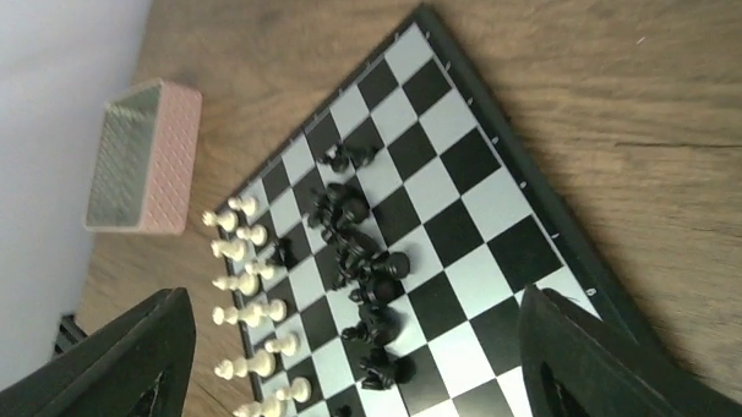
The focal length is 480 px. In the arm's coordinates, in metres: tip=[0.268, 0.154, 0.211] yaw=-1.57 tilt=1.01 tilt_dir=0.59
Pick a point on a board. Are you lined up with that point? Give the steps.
Board: at (460, 199)
Going straight down, the gripper lands at: (614, 314)
Error right in the picture ≈ -0.074 m
Error up in the picture ≈ 0.066 m
Picture right, in the arm's axes = (cos(yaw), sin(yaw)) = (cos(-1.57), sin(-1.57)) = (0.001, -1.000)
Picture up, in the arm's axes = (-sin(yaw), cos(yaw)) = (1.000, 0.001)
Move = error right × picture right + error up × picture up = -0.074 × (0.001, -1.000) + 0.066 × (1.000, 0.001) = (0.066, 0.074) m
Goal = tip + move = (0.268, 0.154) + (0.066, 0.074) = (0.334, 0.228) m
Distance to move = √(0.066² + 0.074²) = 0.099 m
Lined up (within 0.02 m)? 0.099 ≥ 0.02, so no
